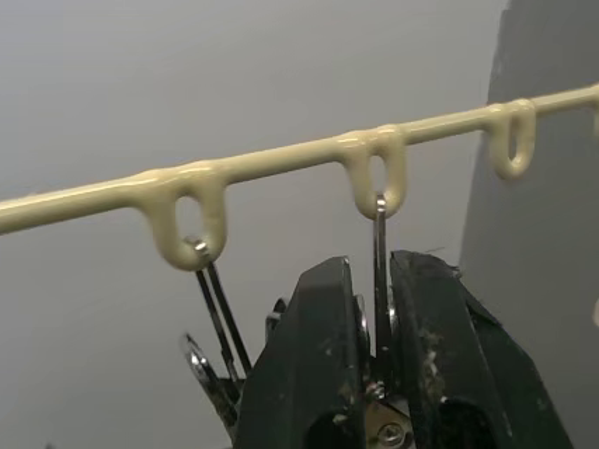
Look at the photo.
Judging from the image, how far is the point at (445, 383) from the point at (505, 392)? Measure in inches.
Somewhere around 0.3 inches.
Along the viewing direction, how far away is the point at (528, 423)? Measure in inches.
2.4 inches, roughly.
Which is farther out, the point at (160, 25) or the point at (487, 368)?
The point at (160, 25) is the farther one.
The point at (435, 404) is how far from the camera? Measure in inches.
Maybe 2.5 inches.
